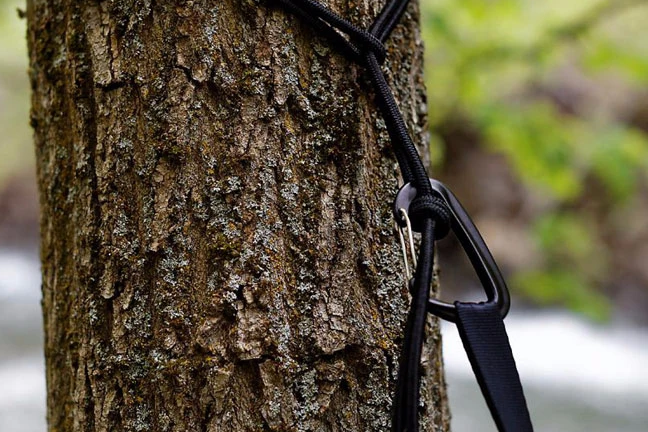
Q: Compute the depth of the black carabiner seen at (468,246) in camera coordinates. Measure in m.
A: 0.543 m.
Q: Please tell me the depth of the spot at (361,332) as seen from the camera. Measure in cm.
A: 51.4 cm.
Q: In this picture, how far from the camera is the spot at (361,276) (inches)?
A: 20.4 in.
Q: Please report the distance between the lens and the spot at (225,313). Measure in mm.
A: 504 mm.
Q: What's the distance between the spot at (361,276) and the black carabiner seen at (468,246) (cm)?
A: 5.8 cm.
